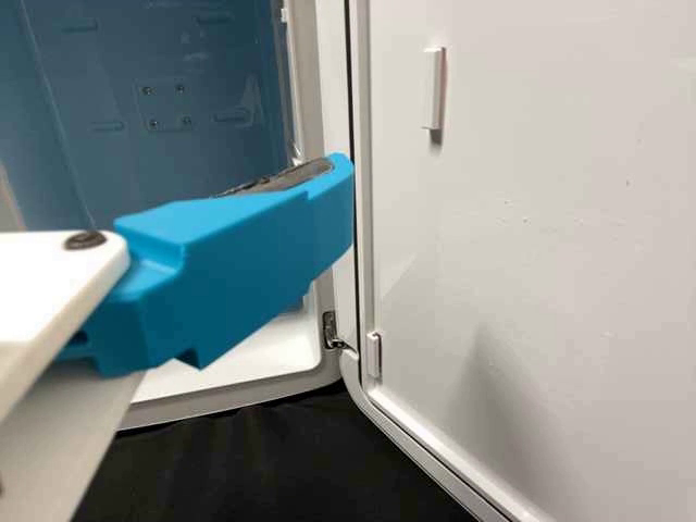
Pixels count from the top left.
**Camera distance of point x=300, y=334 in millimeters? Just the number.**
409

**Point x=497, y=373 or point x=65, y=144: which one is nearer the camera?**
point x=497, y=373

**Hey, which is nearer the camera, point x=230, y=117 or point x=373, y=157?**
point x=373, y=157

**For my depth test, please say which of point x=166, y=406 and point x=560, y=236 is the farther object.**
point x=166, y=406

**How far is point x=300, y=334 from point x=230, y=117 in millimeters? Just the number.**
230

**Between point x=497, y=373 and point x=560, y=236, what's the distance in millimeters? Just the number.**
83

